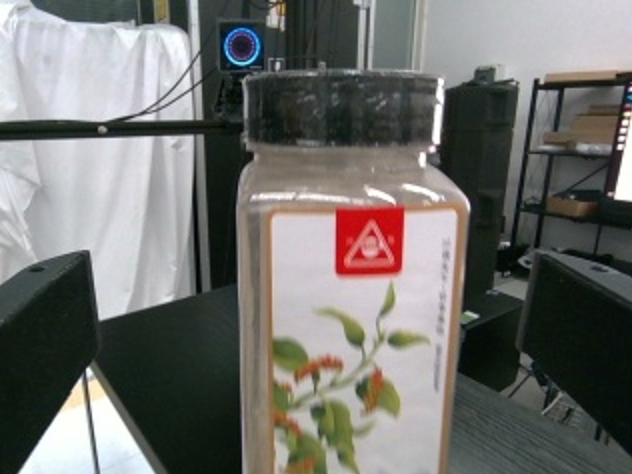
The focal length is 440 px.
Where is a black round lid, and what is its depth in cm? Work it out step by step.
Location: (311, 107)
Edge pixels: (343, 145), (344, 71)
Apparent size = √((344 − 343)² + (145 − 71)²) = 74 px
Actual size ≈ 2.0 cm
Distance = focal length × actual size / apparent size = 440 × 2.0 / 74 = 11.9 cm
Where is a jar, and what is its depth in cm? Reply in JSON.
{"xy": [351, 215], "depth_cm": 11.7}
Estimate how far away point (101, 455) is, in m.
0.52
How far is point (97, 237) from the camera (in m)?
1.82
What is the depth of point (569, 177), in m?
2.79
